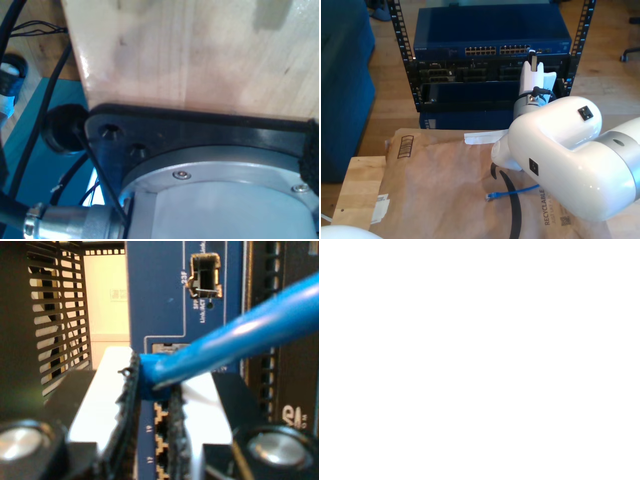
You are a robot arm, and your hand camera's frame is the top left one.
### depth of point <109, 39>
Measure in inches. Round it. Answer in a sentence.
Relative to the camera, point <109, 39> sits at a depth of 4 inches.

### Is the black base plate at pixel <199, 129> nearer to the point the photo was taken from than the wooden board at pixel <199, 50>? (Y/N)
N.

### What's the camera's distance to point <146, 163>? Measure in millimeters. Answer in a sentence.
The camera is separated from point <146, 163> by 141 millimeters.

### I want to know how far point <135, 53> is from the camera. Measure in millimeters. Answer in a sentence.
Relative to the camera, point <135, 53> sits at a depth of 112 millimeters.

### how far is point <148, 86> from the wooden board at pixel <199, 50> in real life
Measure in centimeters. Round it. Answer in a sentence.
The straight-line distance between the wooden board at pixel <199, 50> and point <148, 86> is 3 centimeters.

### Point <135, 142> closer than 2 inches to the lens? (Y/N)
N.

